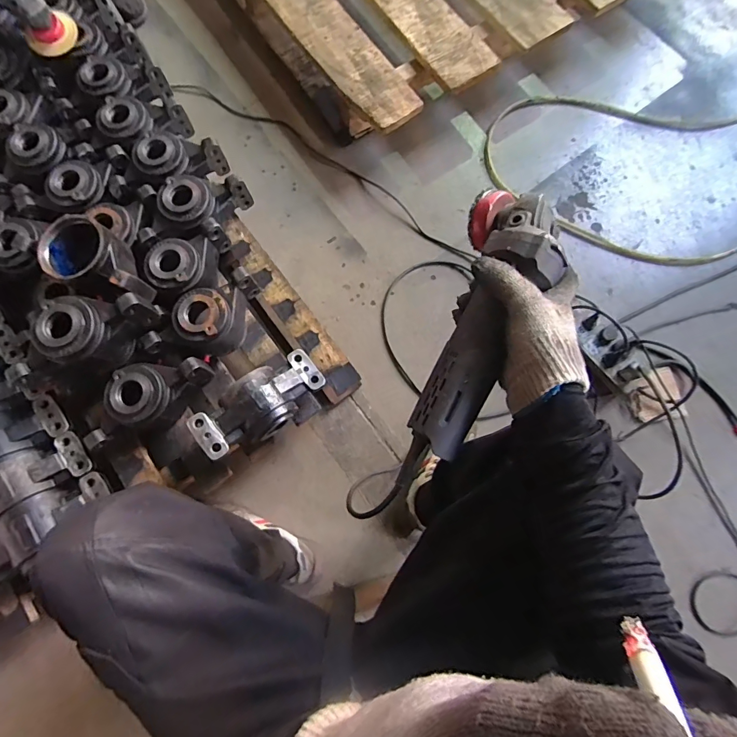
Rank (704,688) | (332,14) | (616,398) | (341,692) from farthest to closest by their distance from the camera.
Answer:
1. (332,14)
2. (616,398)
3. (341,692)
4. (704,688)

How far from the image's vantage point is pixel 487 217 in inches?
16.24

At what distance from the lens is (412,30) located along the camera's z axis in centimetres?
88.5

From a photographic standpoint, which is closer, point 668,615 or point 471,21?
point 668,615

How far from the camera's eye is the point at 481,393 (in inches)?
15.05

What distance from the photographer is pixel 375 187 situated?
3.084ft

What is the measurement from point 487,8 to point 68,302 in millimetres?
1048

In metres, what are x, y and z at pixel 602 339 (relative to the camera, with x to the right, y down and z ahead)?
(0.473, -0.059, 0.810)

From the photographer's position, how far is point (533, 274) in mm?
371

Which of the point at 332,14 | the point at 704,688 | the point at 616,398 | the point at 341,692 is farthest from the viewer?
the point at 332,14

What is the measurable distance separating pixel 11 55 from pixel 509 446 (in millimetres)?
1222

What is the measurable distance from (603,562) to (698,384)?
2.261 feet

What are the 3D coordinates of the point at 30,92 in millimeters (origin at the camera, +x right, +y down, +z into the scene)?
(-688, -562, 817)

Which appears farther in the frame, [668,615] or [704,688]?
[668,615]

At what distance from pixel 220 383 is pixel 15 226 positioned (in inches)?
18.73

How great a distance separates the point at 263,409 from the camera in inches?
25.78

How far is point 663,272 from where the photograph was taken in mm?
845

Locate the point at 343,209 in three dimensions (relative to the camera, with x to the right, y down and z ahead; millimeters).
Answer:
(-58, -370, 935)

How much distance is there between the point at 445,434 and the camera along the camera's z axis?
36.9 cm

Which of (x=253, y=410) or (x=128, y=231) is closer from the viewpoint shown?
(x=253, y=410)

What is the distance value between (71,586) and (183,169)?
28.76 inches

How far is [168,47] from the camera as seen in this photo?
40.95 inches

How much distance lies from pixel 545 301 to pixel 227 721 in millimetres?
496
